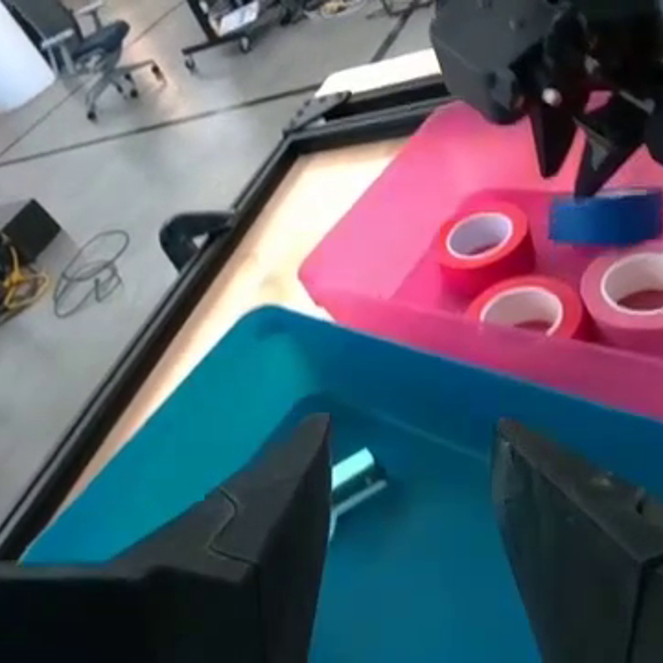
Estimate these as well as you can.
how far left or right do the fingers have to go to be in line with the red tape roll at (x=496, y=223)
Right: 77 mm
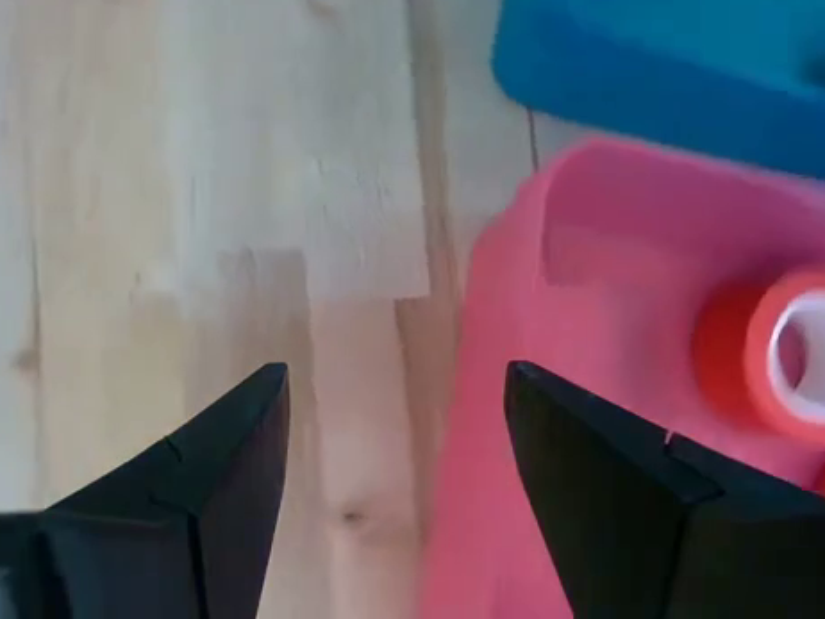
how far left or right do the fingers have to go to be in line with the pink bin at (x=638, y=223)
Right: 90 mm
